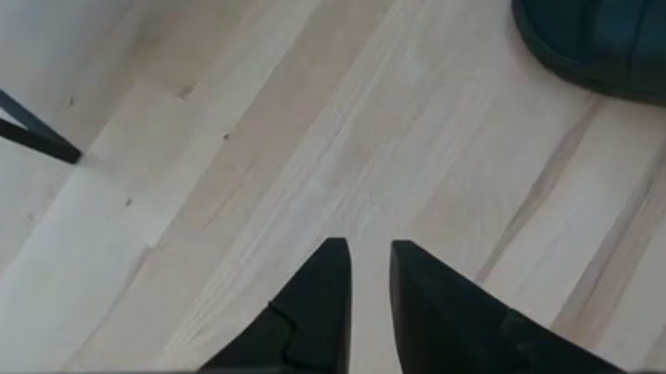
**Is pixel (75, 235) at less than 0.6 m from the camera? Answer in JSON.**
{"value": true}

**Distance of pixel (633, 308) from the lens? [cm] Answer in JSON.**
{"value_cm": 29.1}

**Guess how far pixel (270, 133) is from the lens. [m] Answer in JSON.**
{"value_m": 0.367}

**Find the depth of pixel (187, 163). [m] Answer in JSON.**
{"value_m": 0.379}

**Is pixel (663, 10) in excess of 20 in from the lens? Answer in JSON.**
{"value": false}

